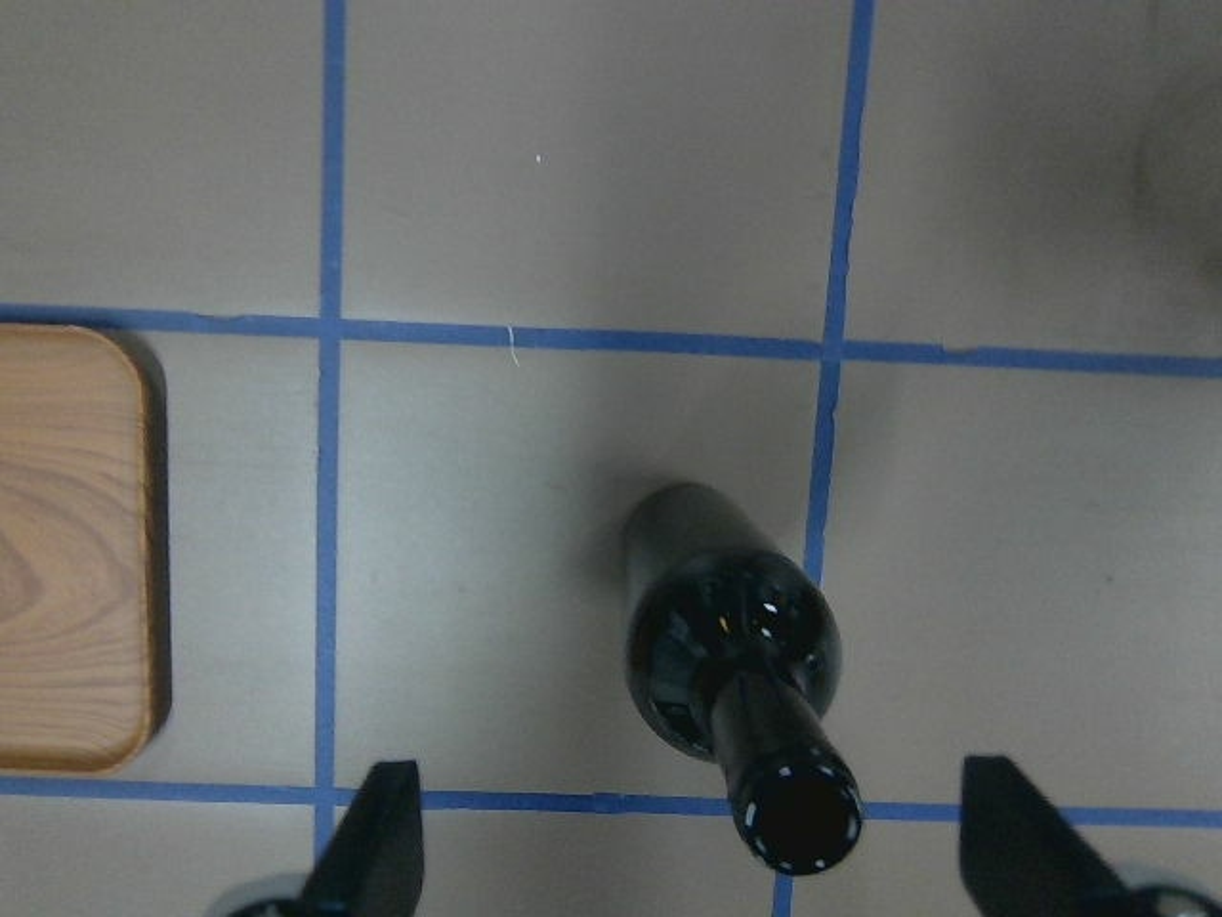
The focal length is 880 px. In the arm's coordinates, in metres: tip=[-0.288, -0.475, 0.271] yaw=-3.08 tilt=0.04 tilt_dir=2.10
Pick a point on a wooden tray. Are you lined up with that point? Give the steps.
Wooden tray: at (83, 524)
Going straight down, the gripper lands at: (632, 499)
Error right in the image ≈ -0.270 m
Error up in the image ≈ -0.007 m
Image right, in the arm's axes = (cos(yaw), sin(yaw)) = (cos(-3.08), sin(-3.08)) = (-0.998, -0.062)
Image up, in the arm's axes = (-sin(yaw), cos(yaw)) = (0.062, -0.998)
Move = error right × image right + error up × image up = -0.270 × (-0.998, -0.062) + (-0.007) × (0.062, -0.998) = (0.269, 0.024) m
Target = tip + move = (-0.288, -0.475) + (0.269, 0.024) = (-0.019, -0.451) m
Distance to move = √(0.269² + 0.024²) = 0.270 m
Lined up (within 0.02 m)? 0.270 ≥ 0.02, so no
